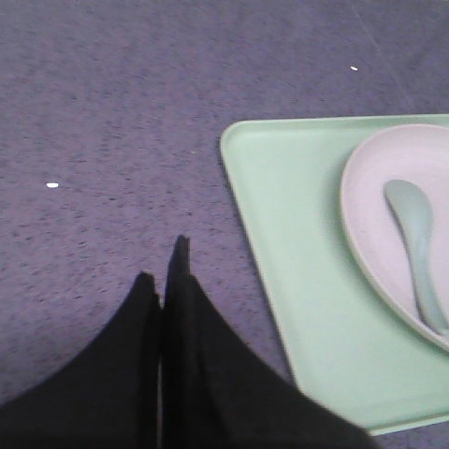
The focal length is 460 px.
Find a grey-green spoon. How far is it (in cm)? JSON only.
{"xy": [410, 205], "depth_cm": 39.1}
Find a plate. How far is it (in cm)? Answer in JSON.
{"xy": [425, 154], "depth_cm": 43.4}
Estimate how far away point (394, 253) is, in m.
0.376
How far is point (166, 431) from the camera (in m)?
0.095
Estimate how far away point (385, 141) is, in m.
0.419
